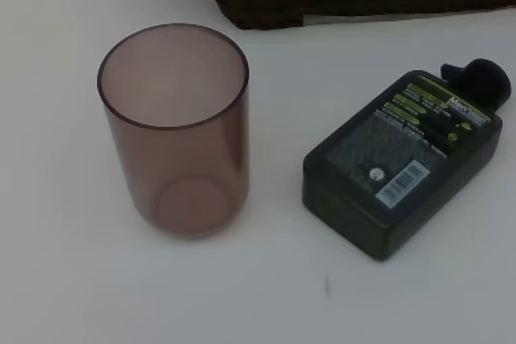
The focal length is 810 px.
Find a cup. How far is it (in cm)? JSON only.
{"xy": [175, 130], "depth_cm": 35.9}
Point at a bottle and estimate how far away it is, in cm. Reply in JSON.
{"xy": [403, 159], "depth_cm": 43.2}
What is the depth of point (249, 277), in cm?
42.5
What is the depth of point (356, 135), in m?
0.442
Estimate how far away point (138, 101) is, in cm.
41.0
